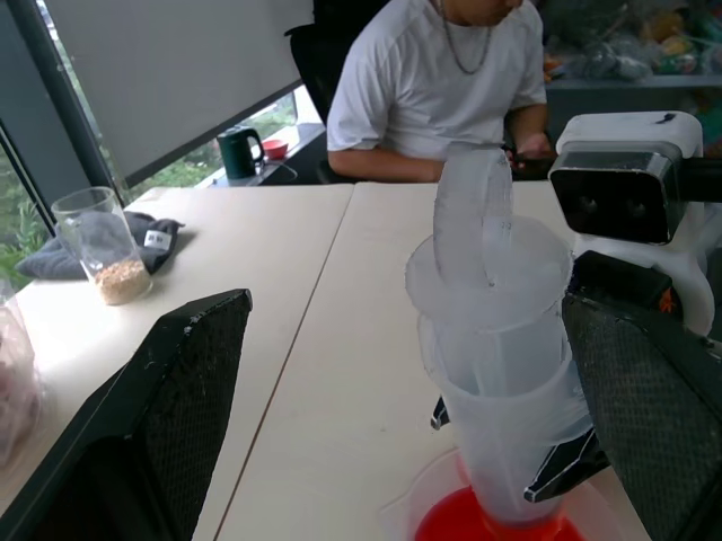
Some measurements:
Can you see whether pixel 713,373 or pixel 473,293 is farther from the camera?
pixel 473,293
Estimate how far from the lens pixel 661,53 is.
125.0 centimetres
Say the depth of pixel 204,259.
56.5 centimetres
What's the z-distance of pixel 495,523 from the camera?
20.3 centimetres
